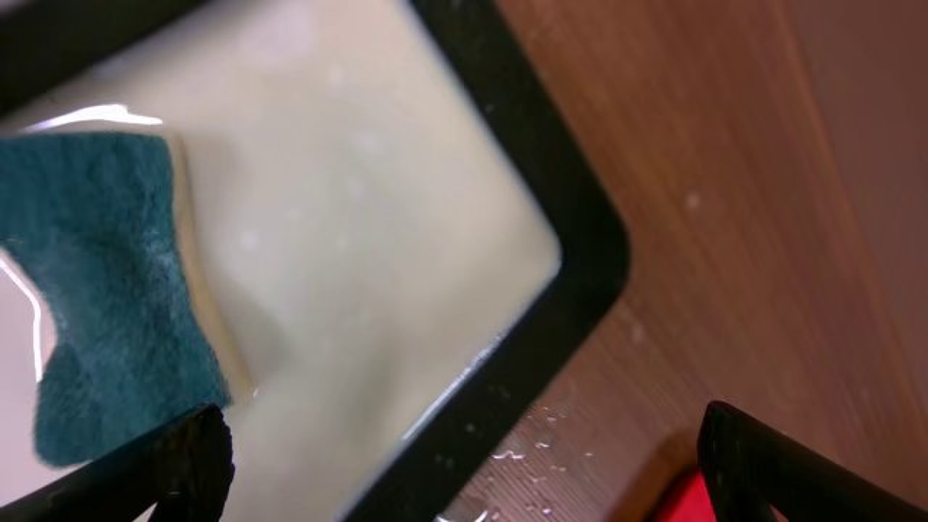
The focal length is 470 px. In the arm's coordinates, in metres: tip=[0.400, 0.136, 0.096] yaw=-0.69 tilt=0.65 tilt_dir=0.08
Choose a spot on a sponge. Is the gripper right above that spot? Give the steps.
Sponge: at (97, 241)
Where the gripper would land: (340, 343)
Error right in the image: about -0.072 m
Error up in the image: about 0.038 m
Image right, in the arm's axes = (cos(yaw), sin(yaw)) = (cos(-0.69), sin(-0.69)) = (0.771, -0.637)
Image up, in the arm's axes = (-sin(yaw), cos(yaw)) = (0.637, 0.771)
Move = error right * image right + error up * image up = -0.072 * (0.771, -0.637) + 0.038 * (0.637, 0.771) = (-0.031, 0.075) m
Target = tip + move = (0.400, 0.136) + (-0.031, 0.075) = (0.369, 0.211) m
Length of the move = sqrt((-0.031)^2 + 0.075^2) = 0.081 m
Lined up (within 0.02 m)? 0.081 >= 0.02, so no
